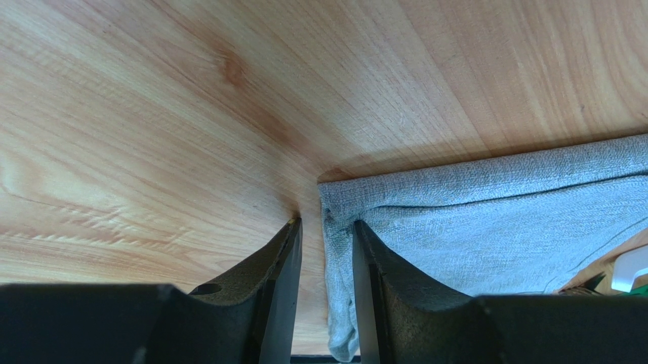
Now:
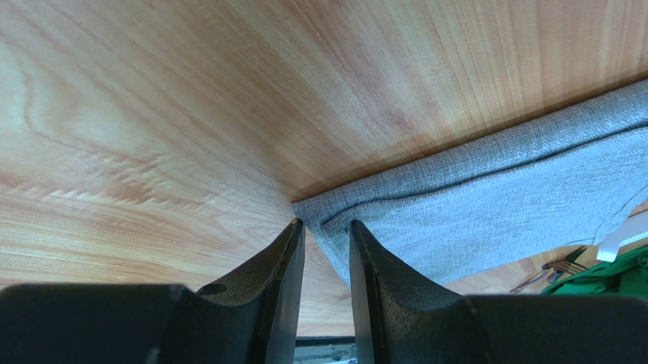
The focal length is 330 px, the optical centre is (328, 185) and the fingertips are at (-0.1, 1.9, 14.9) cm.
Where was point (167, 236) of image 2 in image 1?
[144, 268]
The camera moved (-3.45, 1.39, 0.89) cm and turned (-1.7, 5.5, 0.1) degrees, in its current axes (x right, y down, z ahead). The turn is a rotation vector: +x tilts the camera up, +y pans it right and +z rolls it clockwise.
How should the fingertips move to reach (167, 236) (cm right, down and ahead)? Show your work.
Same point in image 1: (144, 268)
Lens distortion: small
With the camera's turn undone = (144, 268) rotated by (1.7, -5.5, -0.1) degrees = (102, 263)
Shift in x = 102 − 167 = -65 px
Pixels from centre = 102 − 328 = -226 px
Depth = (focal length × move right − pixels from centre × move ahead) / shift = (330 × (-3.45) − (-226) × 0.89) / (-65) = (-1138.5 − (-201.14)) / (-65) = -937.36 / (-65) = 14.4 cm
Right of the camera = (x − centre x) × depth / focal length = (167 − 328) × 14.4 / 330 = -7.0 cm
Down from the camera = (y − centre y) × depth / focal length = (236 − 185) × 14.4 / 330 = 2.2 cm
Offset = (right, down, depth) − fingertips = (-7.0, 2.2, 14.4) − (-0.1, 1.9, 14.9) = (-6.9, 0.3, -0.5) cm
Would closing now pinch that exact spot? no
